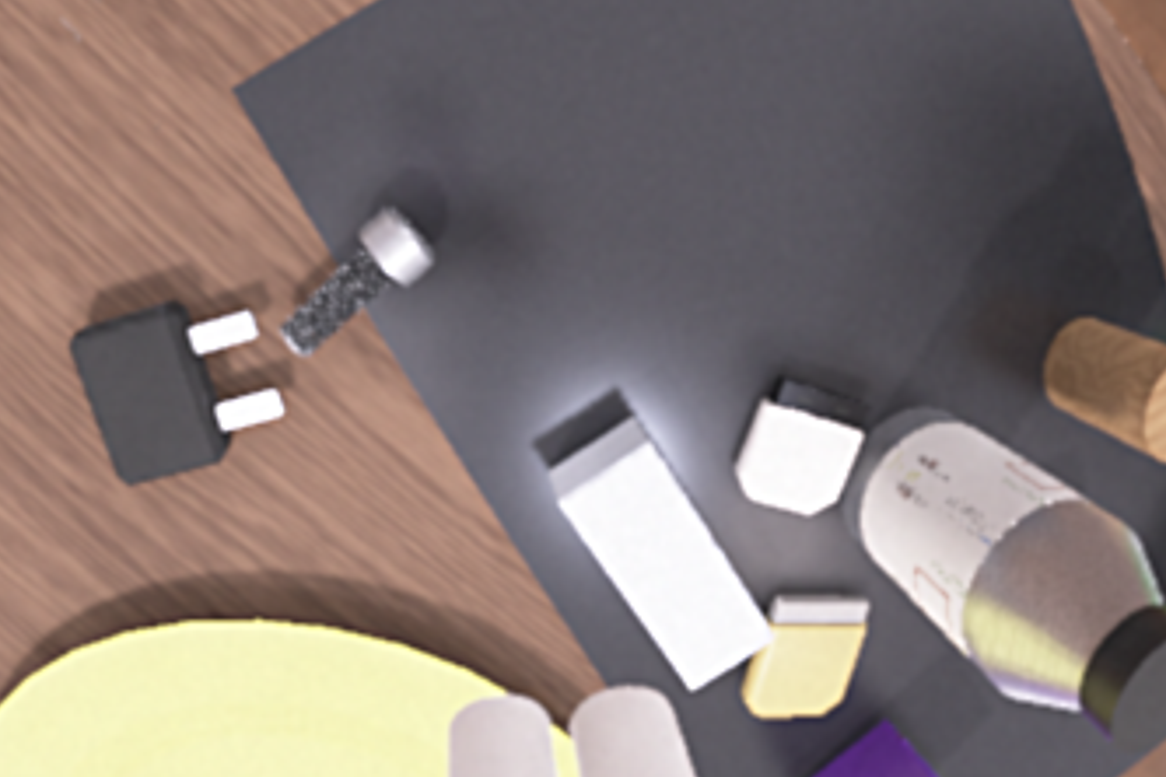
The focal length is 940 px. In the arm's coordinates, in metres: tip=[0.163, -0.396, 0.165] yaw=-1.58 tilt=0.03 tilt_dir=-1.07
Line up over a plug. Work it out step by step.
Plug: at (162, 390)
Going straight down, the gripper lands at: (482, 373)
Error right in the image ≈ -0.084 m
Error up in the image ≈ 0.002 m
Image right, in the arm's axes = (cos(yaw), sin(yaw)) = (cos(-1.58), sin(-1.58)) = (-0.009, -1.000)
Image up, in the arm's axes = (-sin(yaw), cos(yaw)) = (1.000, -0.009)
Move = error right × image right + error up × image up = -0.084 × (-0.009, -1.000) + 0.002 × (1.000, -0.009) = (0.003, 0.084) m
Target = tip + move = (0.163, -0.396) + (0.003, 0.084) = (0.166, -0.312) m
Length of the move = √(0.003² + 0.084²) = 0.084 m
Lined up already (within 0.02 m)? 0.084 ≥ 0.02, so no
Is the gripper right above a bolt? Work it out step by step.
Bolt: at (358, 281)
Going straight down, the gripper lands at: (482, 373)
Error right in the image ≈ -0.031 m
Error up in the image ≈ 0.029 m
Image right, in the arm's axes = (cos(yaw), sin(yaw)) = (cos(-1.58), sin(-1.58)) = (-0.009, -1.000)
Image up, in the arm's axes = (-sin(yaw), cos(yaw)) = (1.000, -0.009)
Move = error right × image right + error up × image up = -0.031 × (-0.009, -1.000) + 0.029 × (1.000, -0.009) = (0.029, 0.031) m
Target = tip + move = (0.163, -0.396) + (0.029, 0.031) = (0.192, -0.365) m
Length of the move = √(0.029² + 0.031²) = 0.042 m
Lined up (within 0.02 m)? 0.042 ≥ 0.02, so no
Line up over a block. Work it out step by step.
Block: at (660, 554)
Going straight down, the gripper lands at: (482, 373)
Error right in the image ≈ 0.045 m
Error up in the image ≈ -0.047 m
Image right, in the arm's axes = (cos(yaw), sin(yaw)) = (cos(-1.58), sin(-1.58)) = (-0.009, -1.000)
Image up, in the arm's axes = (-sin(yaw), cos(yaw)) = (1.000, -0.009)
Move = error right × image right + error up × image up = 0.045 × (-0.009, -1.000) + (-0.047) × (1.000, -0.009) = (-0.047, -0.045) m
Target = tip + move = (0.163, -0.396) + (-0.047, -0.045) = (0.116, -0.441) m
Length of the move = √((-0.047)² + (-0.045)²) = 0.065 m
Lined up already (within 0.02 m)? 0.065 ≥ 0.02, so no
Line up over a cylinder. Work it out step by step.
Cylinder: at (1132, 386)
Going straight down, the gripper lands at: (482, 373)
Error right in the image ≈ 0.183 m
Error up in the image ≈ -0.004 m
Image right, in the arm's axes = (cos(yaw), sin(yaw)) = (cos(-1.58), sin(-1.58)) = (-0.009, -1.000)
Image up, in the arm's axes = (-sin(yaw), cos(yaw)) = (1.000, -0.009)
Move = error right × image right + error up × image up = 0.183 × (-0.009, -1.000) + (-0.004) × (1.000, -0.009) = (-0.006, -0.183) m
Target = tip + move = (0.163, -0.396) + (-0.006, -0.183) = (0.157, -0.579) m
Length of the move = √((-0.006)² + (-0.183)²) = 0.183 m
Lined up already (within 0.02 m)? 0.183 ≥ 0.02, so no
